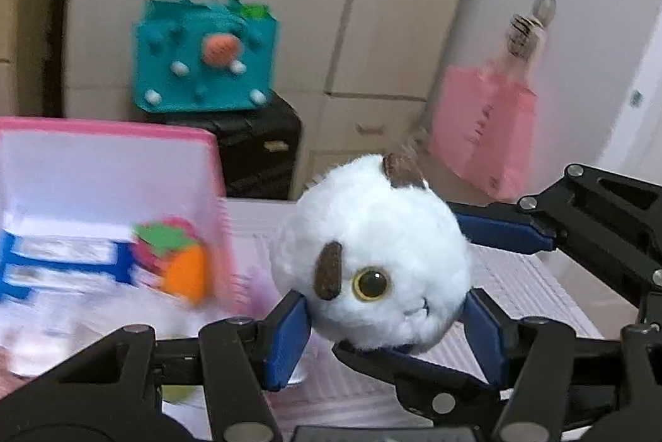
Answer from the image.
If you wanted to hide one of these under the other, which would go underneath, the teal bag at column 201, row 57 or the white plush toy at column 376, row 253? the white plush toy
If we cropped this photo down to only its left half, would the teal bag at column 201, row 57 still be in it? yes
